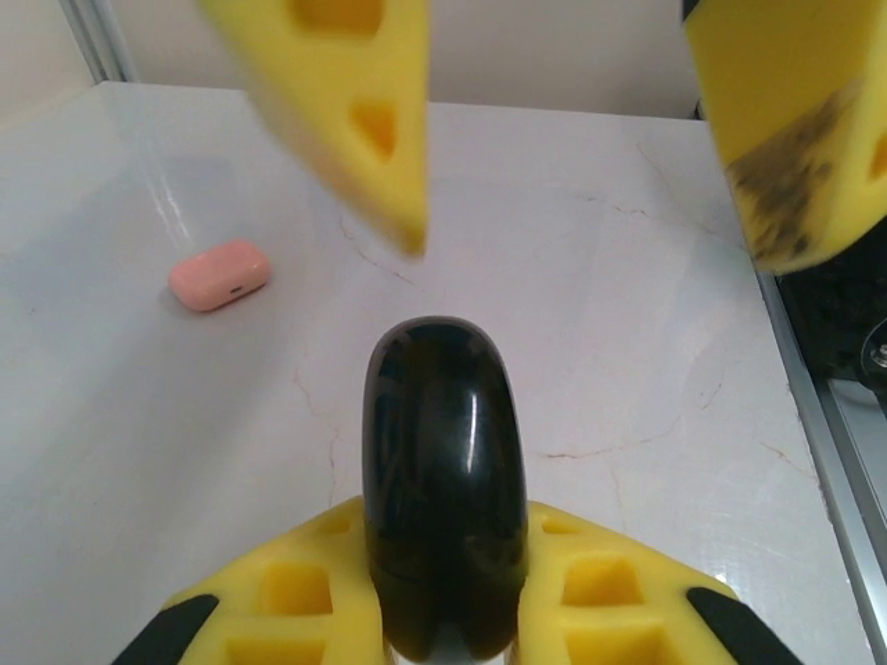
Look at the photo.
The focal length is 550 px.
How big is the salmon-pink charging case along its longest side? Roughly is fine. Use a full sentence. Judging from the image, the salmon-pink charging case is about 6 cm long.
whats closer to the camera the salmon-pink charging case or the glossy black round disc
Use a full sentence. Between the salmon-pink charging case and the glossy black round disc, the one that comes first in depth is the glossy black round disc.
